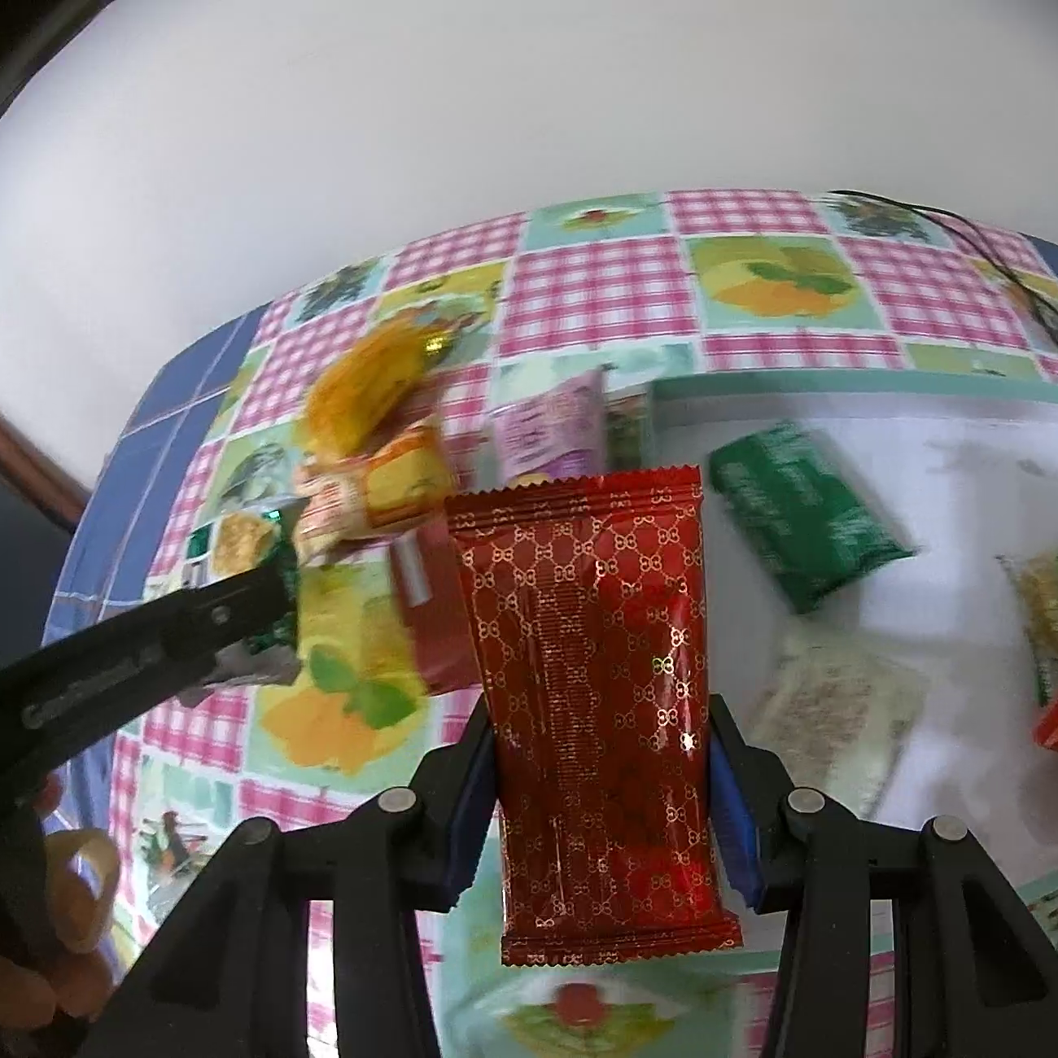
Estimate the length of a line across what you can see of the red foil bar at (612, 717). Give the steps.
True size ≈ 4.5 cm
Edges: (495, 732), (705, 707)
Size in pixels = √((705 − 495)² + (732 − 707)²) = 211 px
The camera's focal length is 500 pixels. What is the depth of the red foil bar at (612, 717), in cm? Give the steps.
Distance = focal length × true size / size in pixels = 500 × 4.5 / 211 = 10.7 cm
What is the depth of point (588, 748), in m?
0.100
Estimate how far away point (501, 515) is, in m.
0.111
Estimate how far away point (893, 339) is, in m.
0.239
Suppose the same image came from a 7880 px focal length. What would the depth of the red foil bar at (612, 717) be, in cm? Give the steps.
Distance = focal length × true size / size in pixels = 7880 × 4.5 / 211 = 168.1 cm
